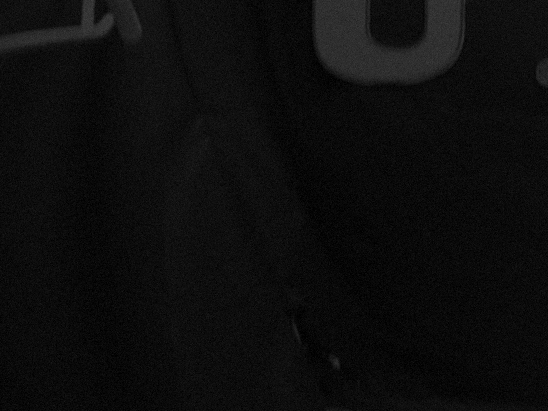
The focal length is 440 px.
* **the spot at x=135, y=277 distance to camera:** 75.5 centimetres
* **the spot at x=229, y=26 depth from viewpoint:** 90.1 centimetres
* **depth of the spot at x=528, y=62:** 69.3 centimetres
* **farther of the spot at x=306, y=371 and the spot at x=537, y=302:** The spot at x=306, y=371
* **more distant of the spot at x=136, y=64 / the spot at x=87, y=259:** The spot at x=136, y=64
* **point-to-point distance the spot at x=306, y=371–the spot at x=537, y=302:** 66.4 centimetres
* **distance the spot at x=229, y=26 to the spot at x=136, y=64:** 23.3 centimetres
